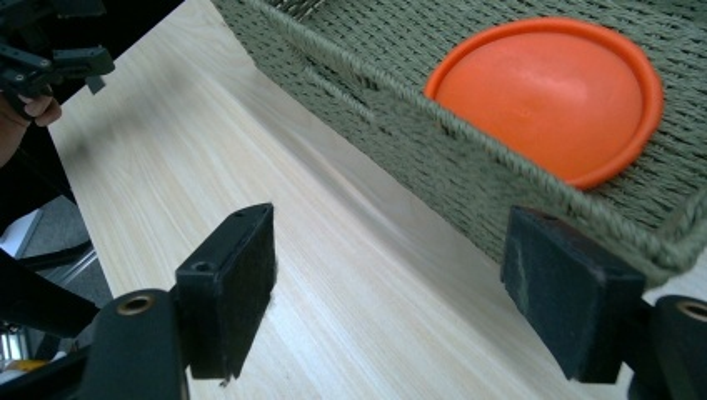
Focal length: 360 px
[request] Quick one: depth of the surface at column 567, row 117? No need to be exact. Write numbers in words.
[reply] Twenty-four centimetres
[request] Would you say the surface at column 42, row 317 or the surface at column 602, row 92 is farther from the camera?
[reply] The surface at column 42, row 317
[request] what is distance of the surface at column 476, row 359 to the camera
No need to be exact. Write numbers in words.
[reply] Twenty-two centimetres
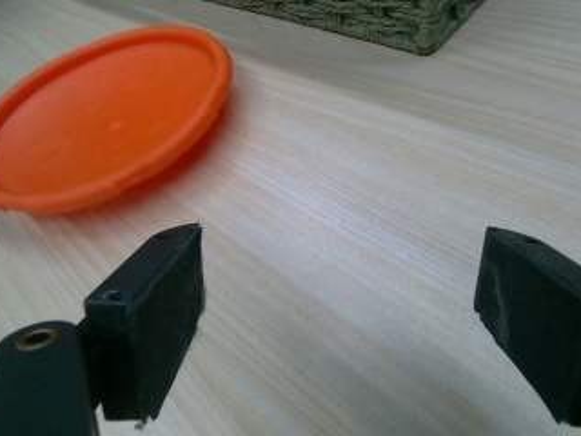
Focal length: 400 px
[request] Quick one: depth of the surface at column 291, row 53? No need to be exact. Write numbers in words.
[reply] Twenty-four centimetres
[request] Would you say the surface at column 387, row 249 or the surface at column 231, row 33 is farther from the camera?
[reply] The surface at column 231, row 33
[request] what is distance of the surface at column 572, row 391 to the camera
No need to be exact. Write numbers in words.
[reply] Seven centimetres
